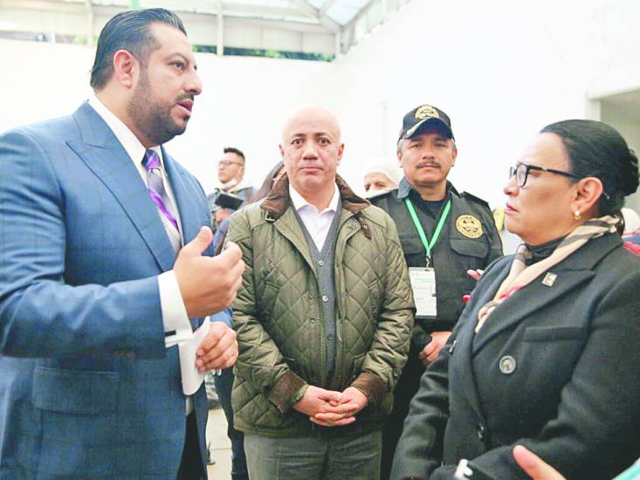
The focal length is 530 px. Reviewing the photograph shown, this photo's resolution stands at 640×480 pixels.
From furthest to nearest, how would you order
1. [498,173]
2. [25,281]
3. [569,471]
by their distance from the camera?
[498,173], [569,471], [25,281]

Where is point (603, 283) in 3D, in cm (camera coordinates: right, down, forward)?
(66, 10, 125)

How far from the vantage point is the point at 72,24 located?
10.6 m

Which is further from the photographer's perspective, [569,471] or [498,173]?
[498,173]

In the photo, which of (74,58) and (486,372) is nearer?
(486,372)

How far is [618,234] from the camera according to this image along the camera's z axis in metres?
1.42

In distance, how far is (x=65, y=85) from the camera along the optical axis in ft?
34.3

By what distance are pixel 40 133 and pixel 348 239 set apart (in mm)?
1171

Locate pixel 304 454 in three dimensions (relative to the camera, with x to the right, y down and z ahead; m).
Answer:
(-0.06, 0.75, 1.87)

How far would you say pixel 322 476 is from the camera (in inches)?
76.0

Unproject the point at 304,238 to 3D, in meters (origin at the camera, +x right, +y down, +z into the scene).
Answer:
(-0.06, 0.00, 1.99)

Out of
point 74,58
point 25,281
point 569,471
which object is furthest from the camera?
point 74,58

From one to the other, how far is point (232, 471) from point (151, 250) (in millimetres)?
1756

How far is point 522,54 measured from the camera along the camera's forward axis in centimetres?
643

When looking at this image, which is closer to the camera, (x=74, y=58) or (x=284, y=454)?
(x=284, y=454)

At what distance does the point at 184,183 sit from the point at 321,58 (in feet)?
37.5

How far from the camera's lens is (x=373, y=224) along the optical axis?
2.12m

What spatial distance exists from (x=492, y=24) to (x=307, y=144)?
19.2 feet

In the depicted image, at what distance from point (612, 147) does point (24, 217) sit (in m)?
1.42

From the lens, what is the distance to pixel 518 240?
640 centimetres

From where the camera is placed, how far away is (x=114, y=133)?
128 centimetres

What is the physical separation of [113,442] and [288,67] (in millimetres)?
11458

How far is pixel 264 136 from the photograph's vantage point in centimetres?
1164
